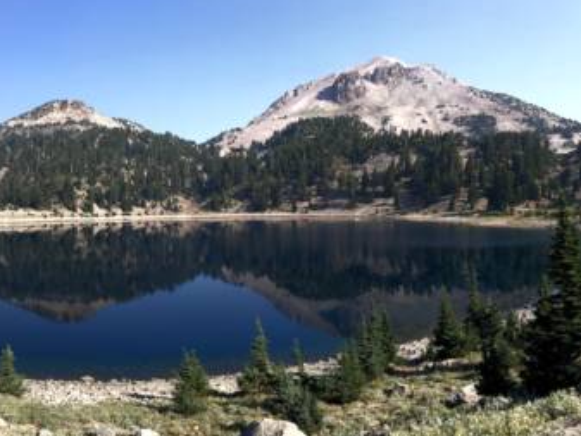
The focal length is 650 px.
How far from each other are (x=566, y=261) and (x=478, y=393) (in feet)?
27.9

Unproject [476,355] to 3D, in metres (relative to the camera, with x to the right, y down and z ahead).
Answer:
(13.50, 10.05, 48.29)

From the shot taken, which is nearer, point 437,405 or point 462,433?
point 462,433

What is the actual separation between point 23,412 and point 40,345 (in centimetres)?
3503

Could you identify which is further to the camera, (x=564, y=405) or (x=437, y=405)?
(x=437, y=405)

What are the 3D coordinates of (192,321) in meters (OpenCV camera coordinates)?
(-11.20, 11.68, 73.19)

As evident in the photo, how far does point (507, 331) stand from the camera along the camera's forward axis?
4588 centimetres

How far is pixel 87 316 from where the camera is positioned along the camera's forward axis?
76.7m

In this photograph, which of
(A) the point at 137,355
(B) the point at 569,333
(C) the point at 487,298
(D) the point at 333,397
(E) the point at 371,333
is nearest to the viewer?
(B) the point at 569,333

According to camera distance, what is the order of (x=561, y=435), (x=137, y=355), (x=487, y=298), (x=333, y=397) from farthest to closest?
(x=487, y=298) → (x=137, y=355) → (x=333, y=397) → (x=561, y=435)

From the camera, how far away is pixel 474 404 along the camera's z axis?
32581 millimetres

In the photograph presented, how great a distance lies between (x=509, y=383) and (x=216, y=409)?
1575 centimetres

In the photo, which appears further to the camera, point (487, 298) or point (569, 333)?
point (487, 298)

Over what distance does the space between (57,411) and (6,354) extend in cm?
995

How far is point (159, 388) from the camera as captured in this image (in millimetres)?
44561

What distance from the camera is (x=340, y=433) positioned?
30.0 m

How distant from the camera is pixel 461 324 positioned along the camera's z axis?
50778 millimetres

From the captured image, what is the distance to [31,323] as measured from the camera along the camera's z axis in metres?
72.0

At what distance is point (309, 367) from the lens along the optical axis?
51042 millimetres

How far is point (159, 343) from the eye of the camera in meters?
62.2

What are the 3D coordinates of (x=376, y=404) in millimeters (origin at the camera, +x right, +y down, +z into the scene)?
(4812, 10516, 37235)

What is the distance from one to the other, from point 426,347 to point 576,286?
2173cm

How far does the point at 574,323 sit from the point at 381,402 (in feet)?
37.7
